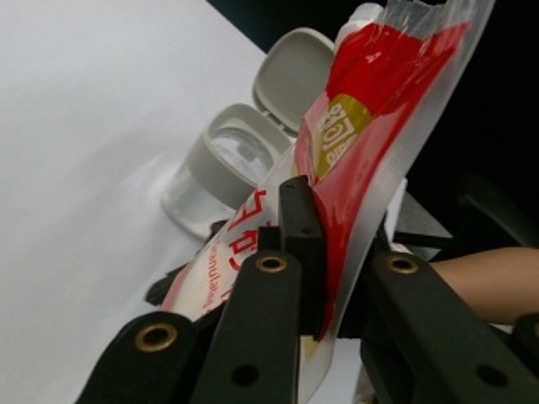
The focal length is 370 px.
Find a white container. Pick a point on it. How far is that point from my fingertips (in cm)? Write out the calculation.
Where the fingertips would meet: at (309, 208), depth ≈ 11.2 cm
White container: at (248, 137), depth ≈ 32.1 cm
Ahead = object depth - fingertip depth = 32.1 - 11.2 = 20.9 cm
Right of the fingertips ≈ -3.4 cm
Down from the fingertips ≈ -5.9 cm
Total distance = √(ahead² + right² + down²) = √(20.9² + (-3.4)² + (-5.9)²) = 22.0 cm
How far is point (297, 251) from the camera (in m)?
0.084
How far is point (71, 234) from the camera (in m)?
0.281
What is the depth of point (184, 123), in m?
0.398
